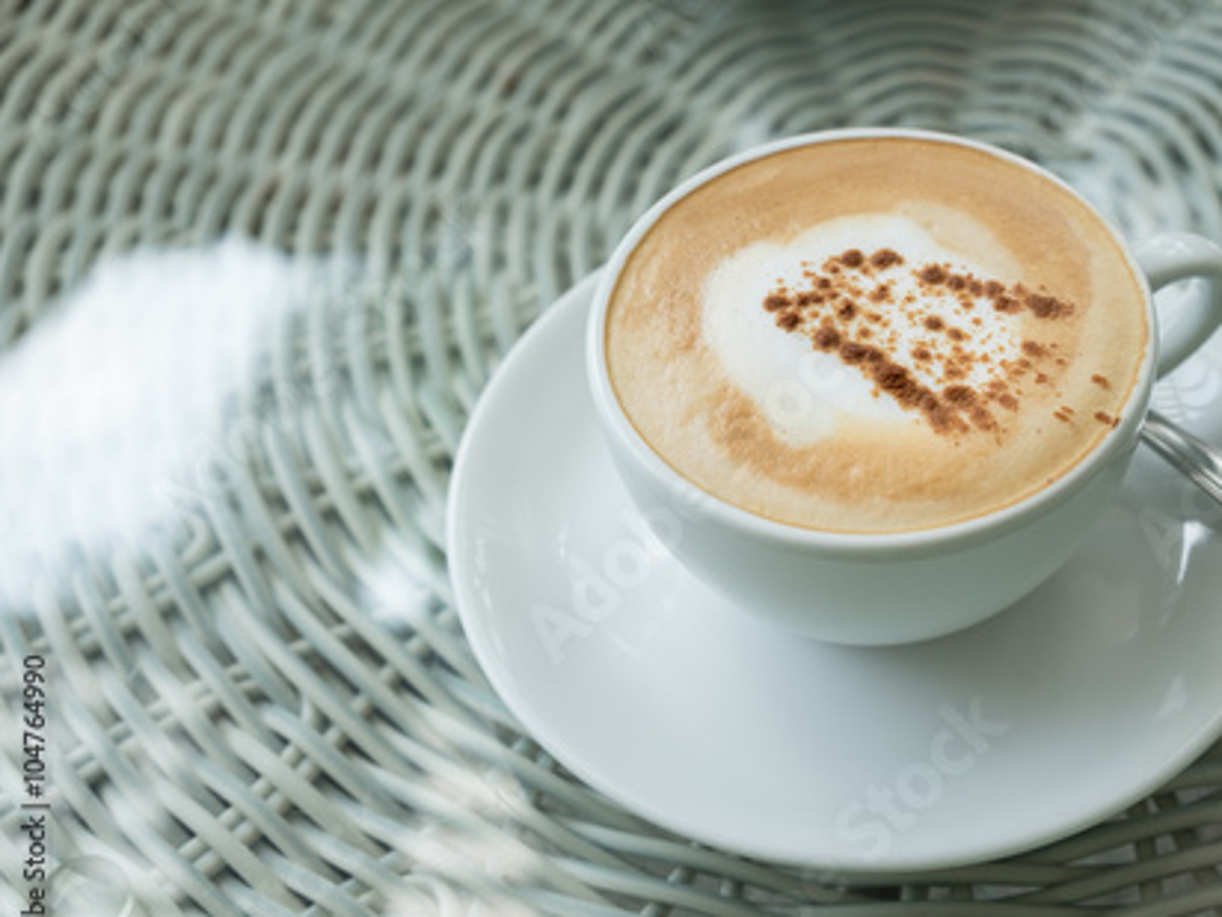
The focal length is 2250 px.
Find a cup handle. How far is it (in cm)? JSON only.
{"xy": [1187, 304], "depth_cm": 42.4}
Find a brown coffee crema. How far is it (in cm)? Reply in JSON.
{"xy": [885, 321], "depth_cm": 40.4}
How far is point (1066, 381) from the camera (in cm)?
39.3
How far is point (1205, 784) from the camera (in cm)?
41.3
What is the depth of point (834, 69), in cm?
54.8
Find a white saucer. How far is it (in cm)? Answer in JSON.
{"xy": [846, 707], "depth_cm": 40.7}
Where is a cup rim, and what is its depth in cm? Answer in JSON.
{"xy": [855, 538], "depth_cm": 37.3}
